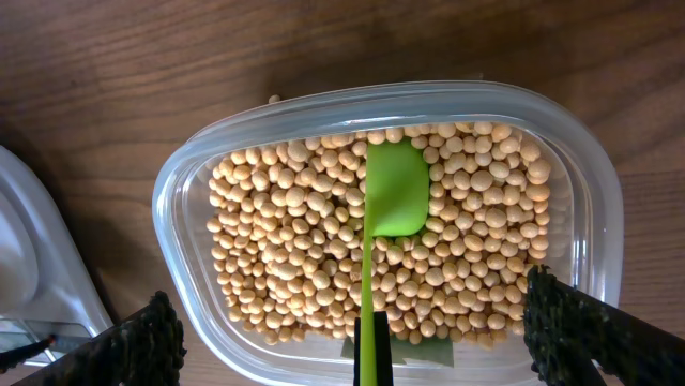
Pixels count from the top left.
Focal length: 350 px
The green spoon near column 396, row 212 on the left side of the tool?
Answer: No.
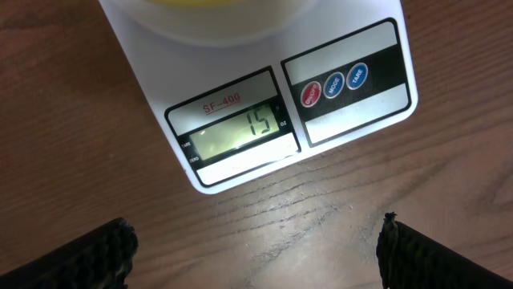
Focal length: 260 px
The red button near column 313, row 91 on the left side of the tool?
Answer: No.
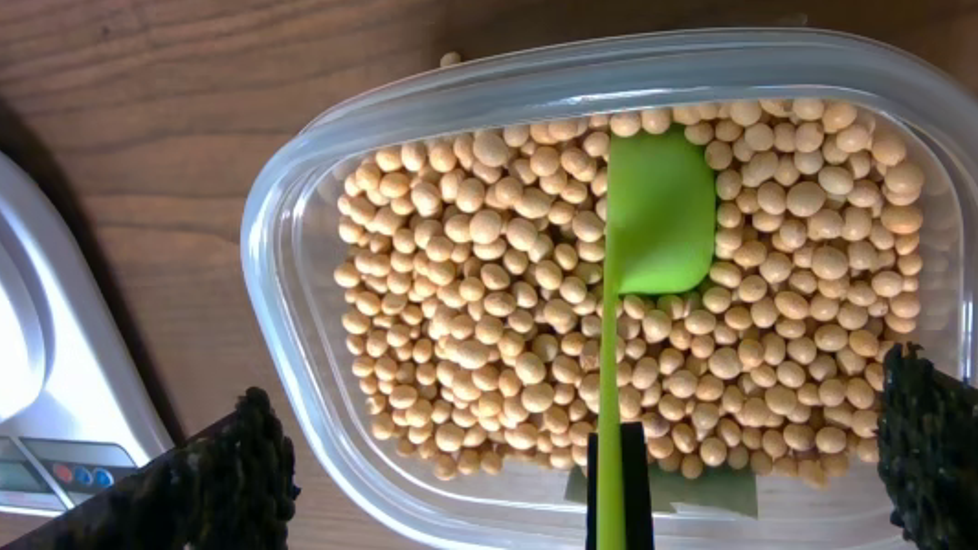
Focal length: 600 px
The scale near column 72, row 428 on the left side of the tool?
Answer: Yes.
